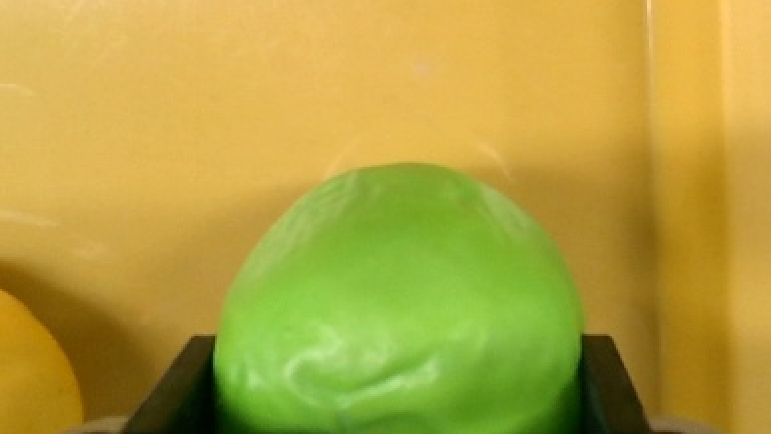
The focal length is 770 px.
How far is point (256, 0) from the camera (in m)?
0.20
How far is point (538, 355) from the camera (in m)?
0.13
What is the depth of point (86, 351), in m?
0.21
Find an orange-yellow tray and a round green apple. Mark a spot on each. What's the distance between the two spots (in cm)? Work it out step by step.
Orange-yellow tray: pixel (104, 18), depth ~ 19.9 cm
Round green apple: pixel (397, 361), depth ~ 12.2 cm
Offset in the image plane ~ 10.2 cm
Depth offset = 19.9 - 12.2 = 7.7 cm
Total distance = sqrt(offset in the image plane**2 + depth offset**2) = sqrt(10.2**2 + 7.7**2) = 12.8 cm
